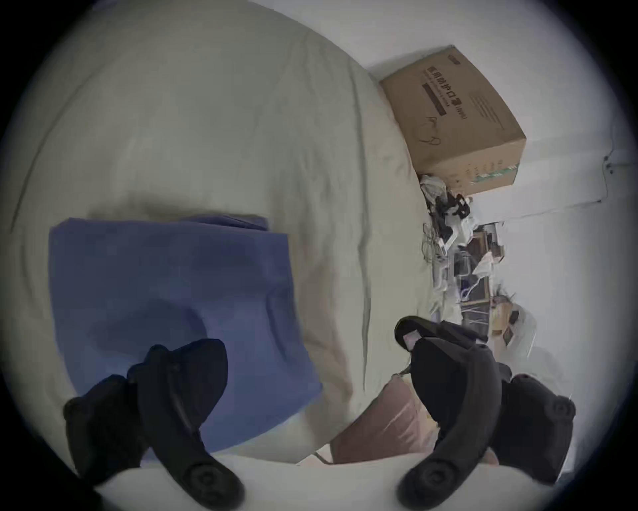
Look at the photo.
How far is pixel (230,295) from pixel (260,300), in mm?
approx 34 millimetres

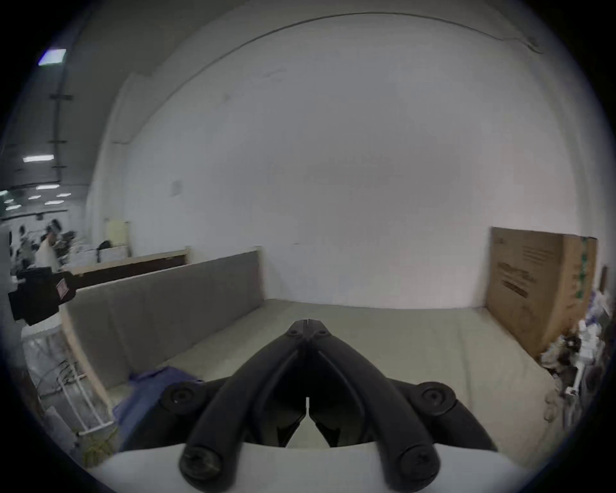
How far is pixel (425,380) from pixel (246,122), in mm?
approx 1850 millimetres

